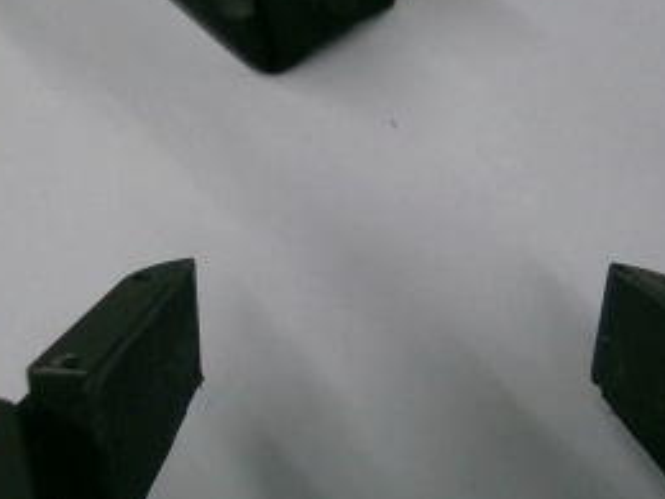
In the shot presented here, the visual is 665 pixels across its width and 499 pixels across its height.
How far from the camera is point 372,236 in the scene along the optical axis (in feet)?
0.459

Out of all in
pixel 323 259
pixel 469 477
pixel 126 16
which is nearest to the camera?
pixel 469 477

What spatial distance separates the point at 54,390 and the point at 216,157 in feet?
0.324

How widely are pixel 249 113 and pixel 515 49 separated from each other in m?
0.083

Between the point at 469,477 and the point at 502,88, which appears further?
the point at 502,88

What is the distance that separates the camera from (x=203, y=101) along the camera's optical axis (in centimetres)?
16.3

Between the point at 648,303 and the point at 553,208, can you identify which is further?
the point at 553,208

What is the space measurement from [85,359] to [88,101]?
0.122m

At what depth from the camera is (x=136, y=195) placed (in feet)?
0.487

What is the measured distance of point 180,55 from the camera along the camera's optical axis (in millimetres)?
173

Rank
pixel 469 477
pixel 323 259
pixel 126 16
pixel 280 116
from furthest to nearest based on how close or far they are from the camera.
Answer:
pixel 126 16 > pixel 280 116 > pixel 323 259 > pixel 469 477

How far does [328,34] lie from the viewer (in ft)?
0.545

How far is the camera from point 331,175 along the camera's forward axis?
0.149 metres

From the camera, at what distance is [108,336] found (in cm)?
7.1

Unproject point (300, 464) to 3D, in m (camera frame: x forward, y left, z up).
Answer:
(0.116, 0.007, -0.045)

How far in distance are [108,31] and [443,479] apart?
0.539 ft

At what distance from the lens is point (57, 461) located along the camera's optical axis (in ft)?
0.217

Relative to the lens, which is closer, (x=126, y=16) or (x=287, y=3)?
(x=287, y=3)

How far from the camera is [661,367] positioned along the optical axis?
8.0 centimetres

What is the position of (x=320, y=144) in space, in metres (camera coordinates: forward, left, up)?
(0.155, 0.003, 0.029)

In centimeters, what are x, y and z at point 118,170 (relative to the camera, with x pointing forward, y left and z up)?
(15.3, 5.8, 2.2)

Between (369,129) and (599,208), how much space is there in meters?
0.065

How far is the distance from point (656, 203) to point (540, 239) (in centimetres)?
3.3
